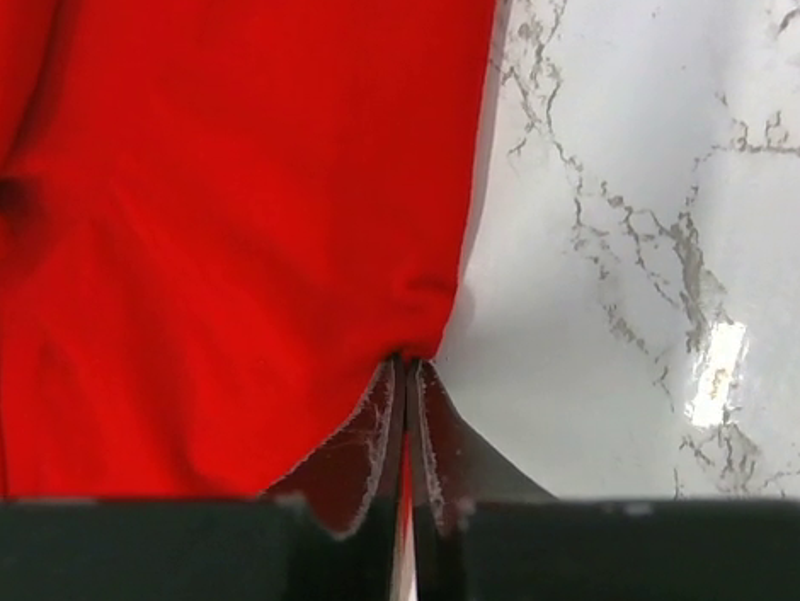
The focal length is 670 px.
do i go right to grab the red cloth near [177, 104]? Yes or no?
no
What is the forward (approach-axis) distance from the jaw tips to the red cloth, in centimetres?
5.0 centimetres
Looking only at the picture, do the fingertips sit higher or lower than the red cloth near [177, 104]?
lower
